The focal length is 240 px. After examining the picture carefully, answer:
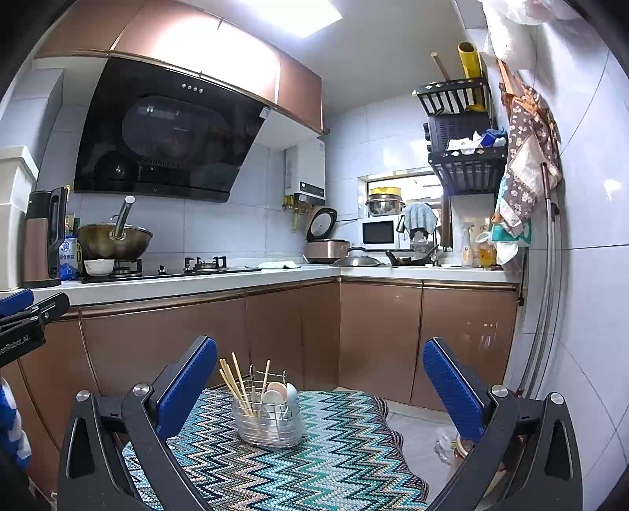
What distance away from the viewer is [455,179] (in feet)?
3.615

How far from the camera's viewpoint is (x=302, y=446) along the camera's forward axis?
16.47 inches

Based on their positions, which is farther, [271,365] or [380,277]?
[380,277]

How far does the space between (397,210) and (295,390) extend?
153.4 centimetres

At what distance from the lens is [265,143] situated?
1.514 meters

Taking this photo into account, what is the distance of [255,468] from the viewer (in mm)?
339

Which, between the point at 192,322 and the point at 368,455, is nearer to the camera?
the point at 368,455

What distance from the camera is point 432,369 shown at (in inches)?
3.99

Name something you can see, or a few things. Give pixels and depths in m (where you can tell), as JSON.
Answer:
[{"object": "wire utensil holder", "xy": [269, 421]}, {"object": "white counter", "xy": [196, 284], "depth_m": 0.666}, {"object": "black rack", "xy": [464, 157], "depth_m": 0.841}, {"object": "microwave", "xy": [379, 232], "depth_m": 1.713}, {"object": "rice cooker", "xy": [326, 244], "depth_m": 1.697}, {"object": "zigzag-patterned cloth", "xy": [314, 467], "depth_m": 0.352}]

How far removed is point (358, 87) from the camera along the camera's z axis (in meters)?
1.506

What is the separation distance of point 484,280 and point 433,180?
100.1 centimetres

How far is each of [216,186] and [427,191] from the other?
142.2 centimetres

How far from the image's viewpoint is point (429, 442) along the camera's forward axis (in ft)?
2.659

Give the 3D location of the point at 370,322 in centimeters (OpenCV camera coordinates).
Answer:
(25.8, 28.3, 120.5)

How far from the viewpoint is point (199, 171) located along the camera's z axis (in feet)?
3.439

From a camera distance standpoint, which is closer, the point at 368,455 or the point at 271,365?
the point at 368,455

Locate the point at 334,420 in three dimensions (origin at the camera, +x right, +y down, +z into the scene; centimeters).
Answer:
(3.5, 37.9, 51.4)

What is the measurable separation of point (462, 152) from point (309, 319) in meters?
1.033
